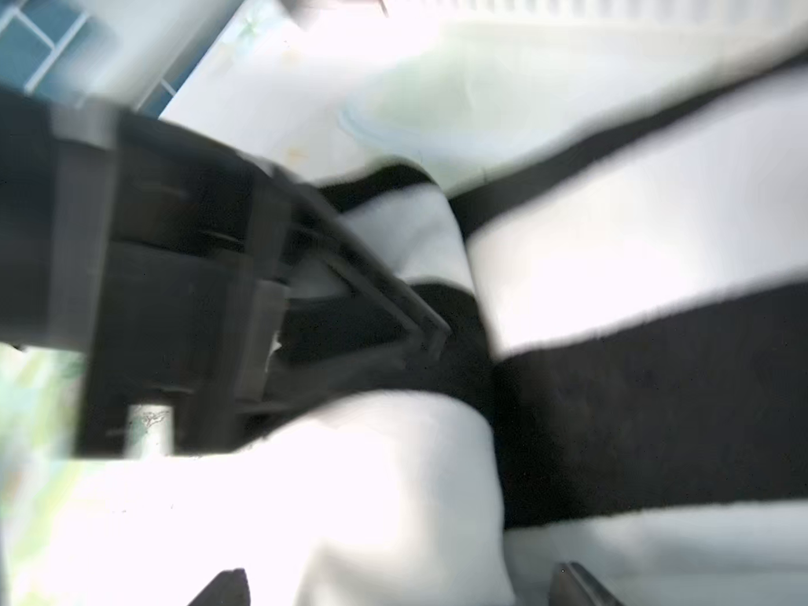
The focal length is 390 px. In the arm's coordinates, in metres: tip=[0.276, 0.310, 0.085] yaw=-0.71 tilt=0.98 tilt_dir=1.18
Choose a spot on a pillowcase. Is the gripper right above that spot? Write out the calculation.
Pillowcase: at (670, 239)
Going straight down, the gripper lands at: (400, 577)
Error right in the image ≈ 0.092 m
Error up in the image ≈ 0.104 m
Image right, in the arm's axes = (cos(yaw), sin(yaw)) = (cos(-0.71), sin(-0.71)) = (0.758, -0.652)
Image up, in the arm's axes = (-sin(yaw), cos(yaw)) = (0.652, 0.758)
Move = error right × image right + error up × image up = 0.092 × (0.758, -0.652) + 0.104 × (0.652, 0.758) = (0.138, 0.019) m
Goal = tip + move = (0.276, 0.310) + (0.138, 0.019) = (0.414, 0.329) m
Distance to move = √(0.138² + 0.019²) = 0.139 m
Lined up (within 0.02 m)? 0.139 ≥ 0.02, so no
